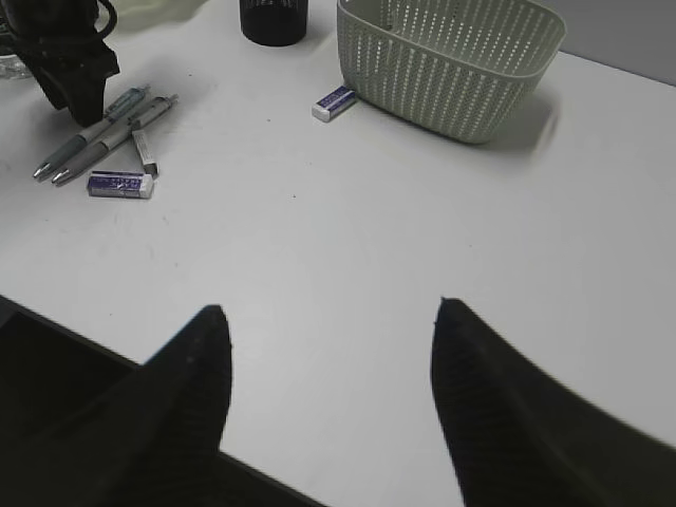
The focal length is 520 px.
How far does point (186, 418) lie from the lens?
8.7 centimetres

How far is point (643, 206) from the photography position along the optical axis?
481 millimetres

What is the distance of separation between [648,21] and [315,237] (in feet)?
1.49

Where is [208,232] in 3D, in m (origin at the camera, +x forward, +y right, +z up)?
(0.419, -0.106, 0.000)

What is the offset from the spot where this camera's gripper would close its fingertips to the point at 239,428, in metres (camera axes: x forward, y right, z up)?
(0.206, -0.062, -0.097)

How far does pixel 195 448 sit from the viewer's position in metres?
0.09

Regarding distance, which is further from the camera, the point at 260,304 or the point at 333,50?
the point at 333,50

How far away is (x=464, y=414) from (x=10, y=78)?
57.2cm

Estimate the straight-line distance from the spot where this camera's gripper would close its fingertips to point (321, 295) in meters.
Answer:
0.27

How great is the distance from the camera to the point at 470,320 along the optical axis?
0.11m

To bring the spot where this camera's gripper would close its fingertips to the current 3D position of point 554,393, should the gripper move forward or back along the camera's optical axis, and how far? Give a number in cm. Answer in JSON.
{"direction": "back", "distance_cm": 4.0}

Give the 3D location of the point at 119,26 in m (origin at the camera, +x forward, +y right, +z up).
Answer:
(0.586, -0.247, 0.231)

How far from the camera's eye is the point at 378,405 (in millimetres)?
343

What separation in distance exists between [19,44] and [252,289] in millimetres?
257

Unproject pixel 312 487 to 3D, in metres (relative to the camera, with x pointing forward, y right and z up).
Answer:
(0.310, -0.017, -0.151)

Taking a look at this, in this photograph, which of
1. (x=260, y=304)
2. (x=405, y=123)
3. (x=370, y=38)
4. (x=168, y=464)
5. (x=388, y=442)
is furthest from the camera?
(x=405, y=123)

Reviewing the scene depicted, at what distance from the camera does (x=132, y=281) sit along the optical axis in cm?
38.6

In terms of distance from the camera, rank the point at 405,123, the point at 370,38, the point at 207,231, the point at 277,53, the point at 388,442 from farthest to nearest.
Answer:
the point at 277,53
the point at 405,123
the point at 370,38
the point at 207,231
the point at 388,442

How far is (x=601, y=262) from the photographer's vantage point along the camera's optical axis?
17.12 inches

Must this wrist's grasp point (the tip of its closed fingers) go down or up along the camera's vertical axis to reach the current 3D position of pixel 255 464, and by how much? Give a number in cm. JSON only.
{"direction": "down", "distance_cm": 11.4}

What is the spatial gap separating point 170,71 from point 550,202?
401 mm

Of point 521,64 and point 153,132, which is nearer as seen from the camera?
point 153,132

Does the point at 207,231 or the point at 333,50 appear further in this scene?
the point at 333,50

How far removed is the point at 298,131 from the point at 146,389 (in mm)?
441

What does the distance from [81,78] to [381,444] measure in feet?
1.18

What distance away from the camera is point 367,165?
484 millimetres

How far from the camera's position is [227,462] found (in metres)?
0.32
